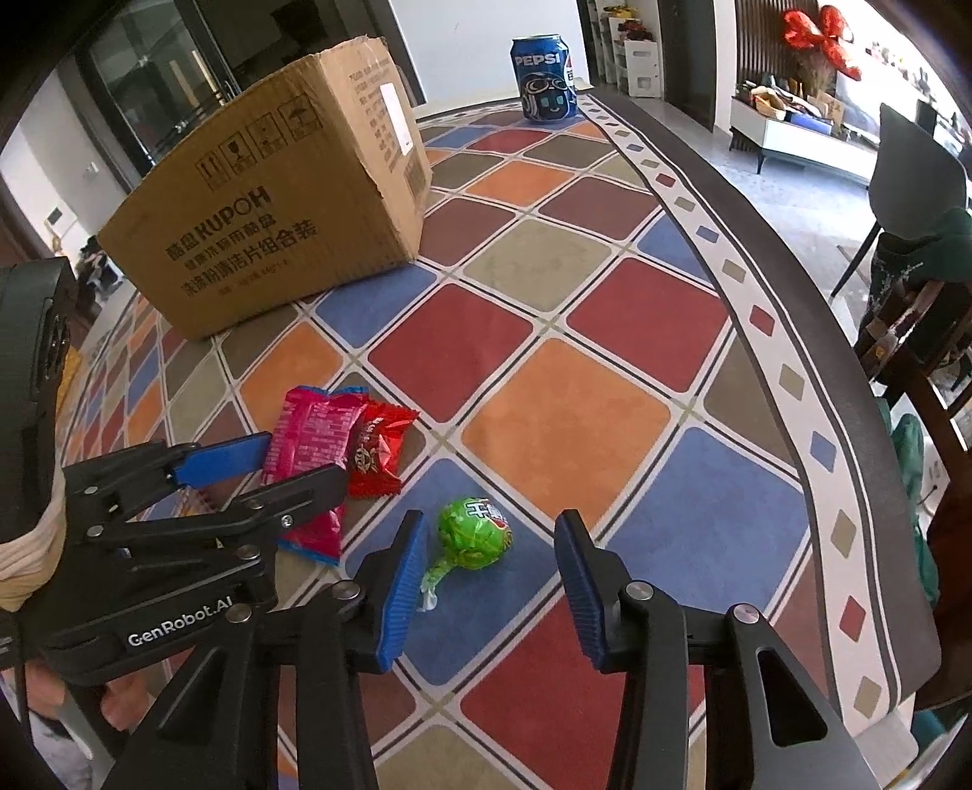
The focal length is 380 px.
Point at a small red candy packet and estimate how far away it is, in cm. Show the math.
Pixel: (379, 431)
Edge pixels: (368, 497), (389, 403)
Apparent size = √((389 - 368)² + (497 - 403)²) = 96 px
True size ≈ 4.1 cm
Depth = focal length · true size / apparent size = 380 · 4.1 / 96 = 16.2 cm
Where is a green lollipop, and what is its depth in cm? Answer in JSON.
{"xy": [474, 530], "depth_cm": 11.4}
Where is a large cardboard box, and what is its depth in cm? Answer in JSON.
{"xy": [298, 190], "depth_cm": 15.7}
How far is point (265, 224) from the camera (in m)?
0.172
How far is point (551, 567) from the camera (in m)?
0.123
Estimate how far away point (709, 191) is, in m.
0.208
